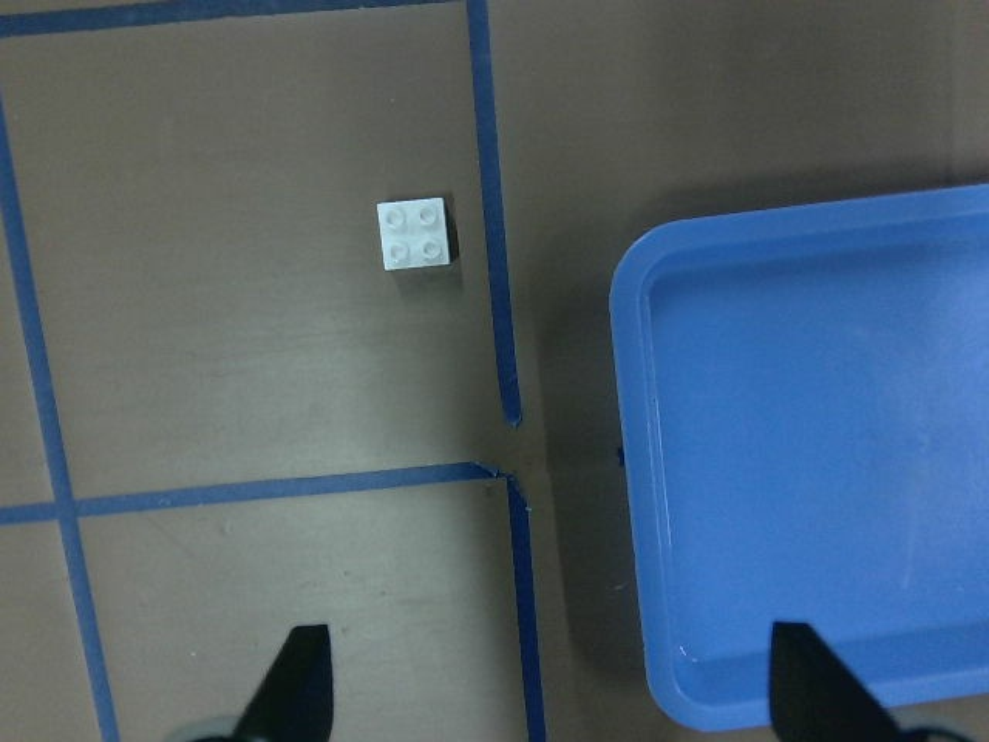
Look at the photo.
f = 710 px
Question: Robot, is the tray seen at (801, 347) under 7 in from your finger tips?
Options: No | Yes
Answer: No

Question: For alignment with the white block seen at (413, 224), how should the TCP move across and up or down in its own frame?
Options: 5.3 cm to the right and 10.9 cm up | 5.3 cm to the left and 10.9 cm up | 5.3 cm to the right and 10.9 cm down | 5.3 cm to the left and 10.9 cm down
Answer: 5.3 cm to the left and 10.9 cm up

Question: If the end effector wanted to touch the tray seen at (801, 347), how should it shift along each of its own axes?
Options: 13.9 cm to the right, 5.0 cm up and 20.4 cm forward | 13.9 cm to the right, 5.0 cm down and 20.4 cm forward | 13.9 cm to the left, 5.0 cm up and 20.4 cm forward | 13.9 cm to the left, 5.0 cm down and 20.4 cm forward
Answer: 13.9 cm to the right, 5.0 cm up and 20.4 cm forward

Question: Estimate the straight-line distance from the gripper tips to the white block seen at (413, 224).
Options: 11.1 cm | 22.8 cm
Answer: 22.8 cm

